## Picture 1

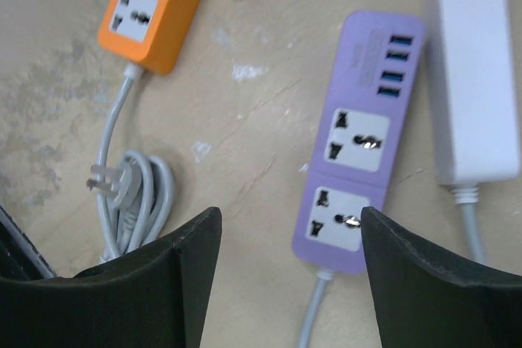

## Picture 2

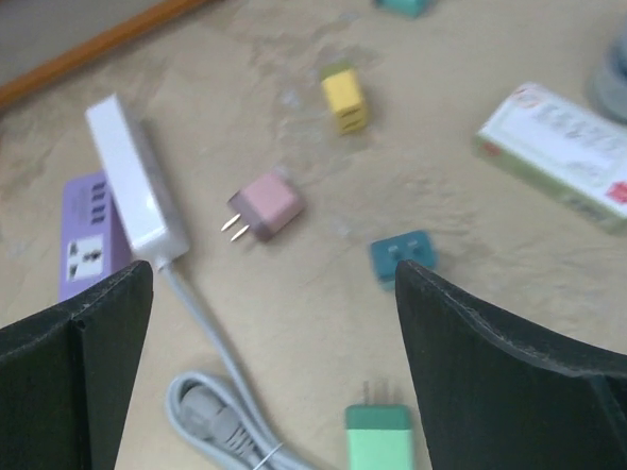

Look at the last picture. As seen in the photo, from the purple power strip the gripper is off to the right.
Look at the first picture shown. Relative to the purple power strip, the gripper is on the left.
